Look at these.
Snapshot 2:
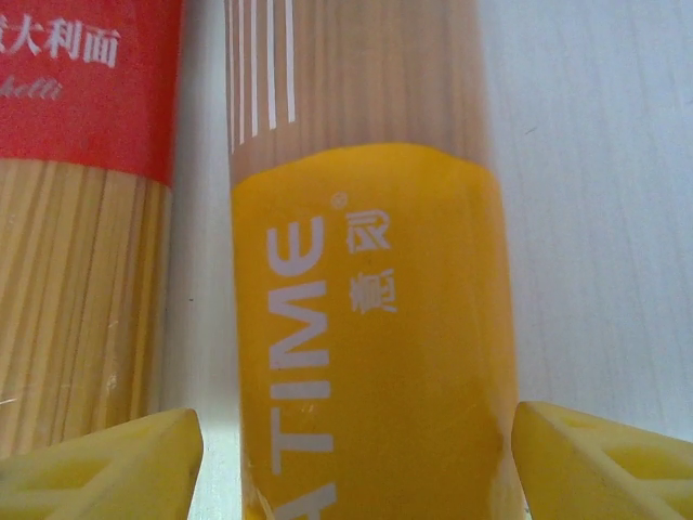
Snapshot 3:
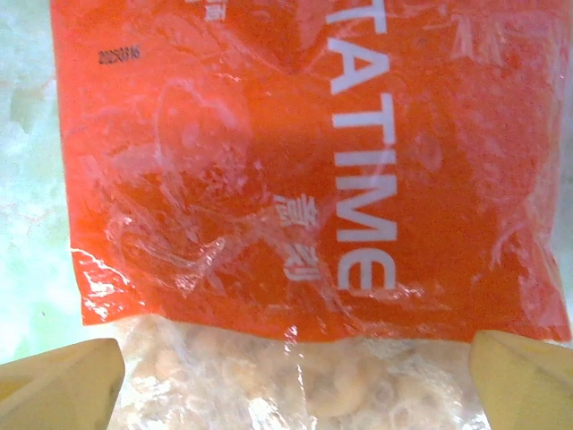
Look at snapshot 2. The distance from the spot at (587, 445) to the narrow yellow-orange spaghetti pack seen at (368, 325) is 4.3 cm.
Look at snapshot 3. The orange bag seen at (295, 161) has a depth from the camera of 9.2 cm.
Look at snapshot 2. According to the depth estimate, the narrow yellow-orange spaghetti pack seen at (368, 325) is 8.5 cm from the camera.
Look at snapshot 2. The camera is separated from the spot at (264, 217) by 9.9 cm.
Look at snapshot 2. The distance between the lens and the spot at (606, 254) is 13.1 cm.
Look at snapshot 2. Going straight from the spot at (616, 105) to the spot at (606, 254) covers 5.2 cm.
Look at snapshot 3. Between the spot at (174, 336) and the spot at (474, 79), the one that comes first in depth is the spot at (474, 79).
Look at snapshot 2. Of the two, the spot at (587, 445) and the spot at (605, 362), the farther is the spot at (605, 362).
